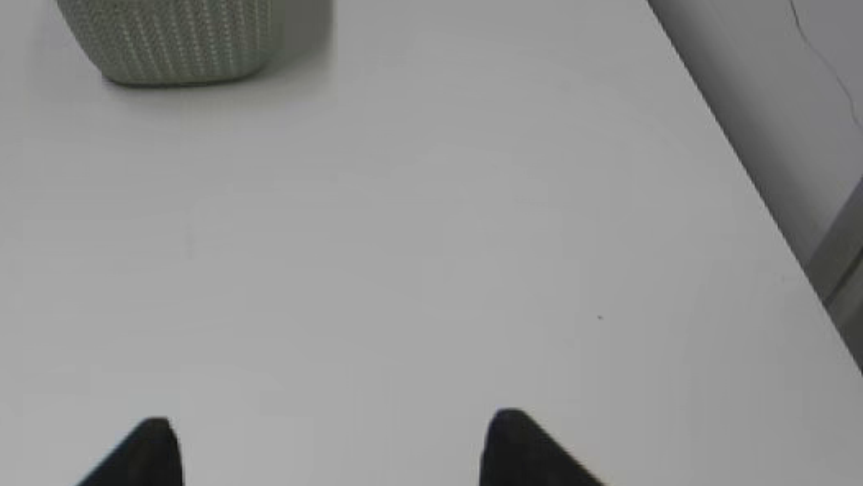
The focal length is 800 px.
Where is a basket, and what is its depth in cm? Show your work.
Location: (204, 33)
Edge pixels: (63, 14), (274, 14)
Apparent span = 274 − 63 = 211 px
Actual span ≈ 12.7 cm
Distance from the camera = focal length × actual span / apparent span = 800 × 12.7 / 211 = 48.2 cm
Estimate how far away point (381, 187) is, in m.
0.468
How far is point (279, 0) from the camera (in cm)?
51.0
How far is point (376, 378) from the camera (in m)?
0.388
